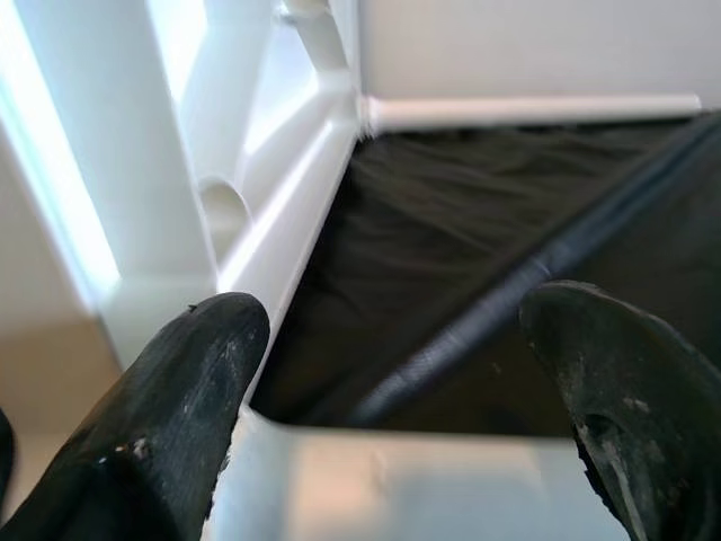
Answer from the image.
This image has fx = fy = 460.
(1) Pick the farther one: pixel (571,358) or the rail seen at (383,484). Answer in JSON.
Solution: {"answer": "rail seen at (383,484)"}
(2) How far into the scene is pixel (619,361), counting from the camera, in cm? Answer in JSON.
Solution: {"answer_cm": 6.8}
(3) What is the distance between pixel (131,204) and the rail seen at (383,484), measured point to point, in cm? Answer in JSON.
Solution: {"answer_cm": 12.8}
